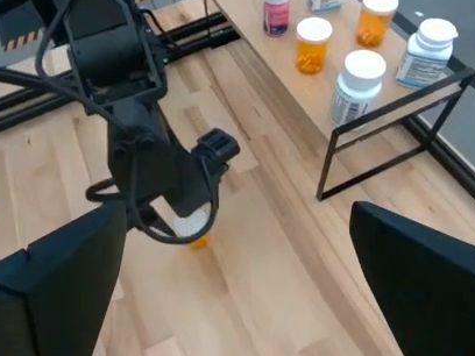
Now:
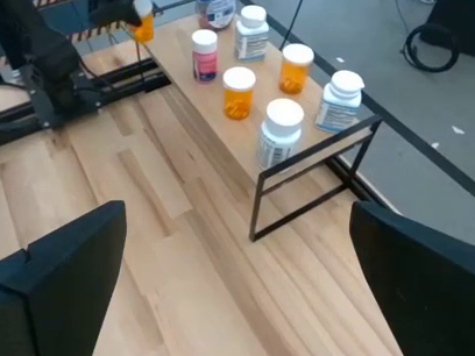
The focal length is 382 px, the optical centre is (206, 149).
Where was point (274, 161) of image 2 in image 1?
[349, 117]
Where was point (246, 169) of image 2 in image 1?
[318, 125]
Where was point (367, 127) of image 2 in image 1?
[455, 83]
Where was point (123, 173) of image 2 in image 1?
[190, 129]
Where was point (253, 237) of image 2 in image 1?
[320, 197]
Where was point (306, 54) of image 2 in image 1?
[390, 1]
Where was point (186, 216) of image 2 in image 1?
[252, 173]
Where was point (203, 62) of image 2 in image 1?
[274, 13]
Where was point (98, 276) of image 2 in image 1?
on the gripper
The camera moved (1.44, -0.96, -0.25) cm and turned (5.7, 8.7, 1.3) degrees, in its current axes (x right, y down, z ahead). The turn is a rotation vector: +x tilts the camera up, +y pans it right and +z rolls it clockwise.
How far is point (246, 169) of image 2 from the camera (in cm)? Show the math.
Match in image 1: (318, 125)
Lens distortion: small
Without the rotation = (318, 125) rotated by (-5.7, -8.7, -1.3) degrees = (257, 161)
Parallax in x = 257 - 246 = 11 px
Pixels from centre = 257 - 206 = 51 px
Depth = (focal length · move right - pixels from centre · move ahead) / parallax = (382 · 1.44 - 51 · (-0.25)) / 11 = (550.08 - (-12.75)) / 11 = 562.83 / 11 = 51.2 cm
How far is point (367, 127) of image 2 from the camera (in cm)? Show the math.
Match in image 1: (455, 83)
Lens distortion: small
Without the rotation = (455, 83) rotated by (-5.7, -8.7, -1.3) degrees = (376, 121)
Parallax in x = 376 - 367 = 9 px, too small to triangulate
Estimated depth ≈ 53.0 cm
